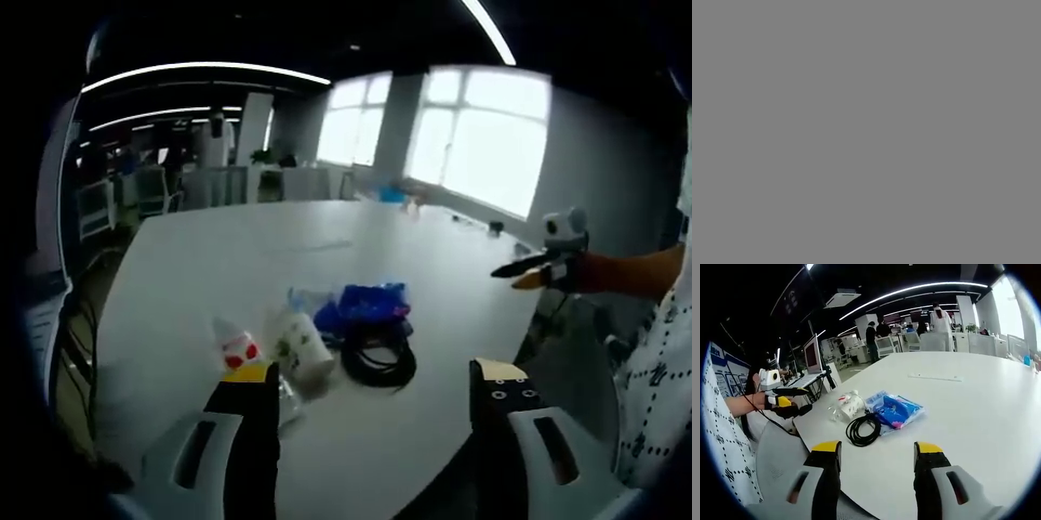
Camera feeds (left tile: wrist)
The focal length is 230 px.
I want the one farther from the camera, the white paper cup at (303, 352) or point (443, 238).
Point (443, 238).
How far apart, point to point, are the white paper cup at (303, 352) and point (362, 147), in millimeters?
3745 millimeters.
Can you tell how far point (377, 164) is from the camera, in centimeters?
319.9 centimeters.
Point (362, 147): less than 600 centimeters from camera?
Yes.
